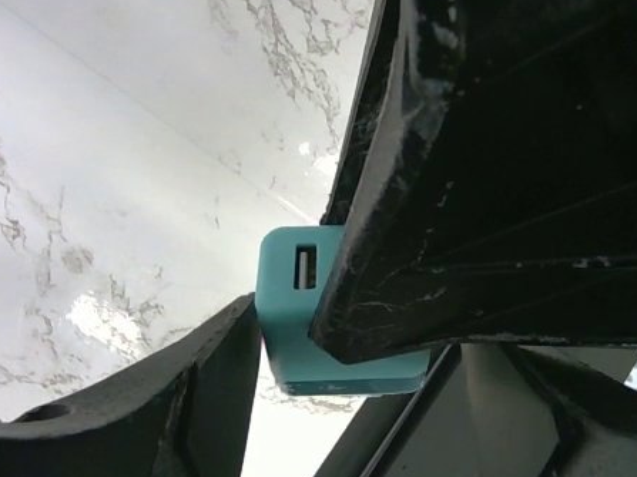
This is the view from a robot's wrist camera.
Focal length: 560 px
The surface at x=174, y=123 appears at a camera distance of 281 millimeters.
Comparing the surface at x=187, y=365 and the surface at x=185, y=286, the smaller distance from the camera belongs to the surface at x=187, y=365.
Looking at the surface at x=366, y=443 and the surface at x=36, y=362, the camera sits closer to the surface at x=36, y=362.
Comparing how far the surface at x=12, y=9 and the surface at x=515, y=214 are from the camera, the nearer is the surface at x=515, y=214.
The segment joining the surface at x=174, y=123 and the surface at x=515, y=214 has a length of 237 millimeters.
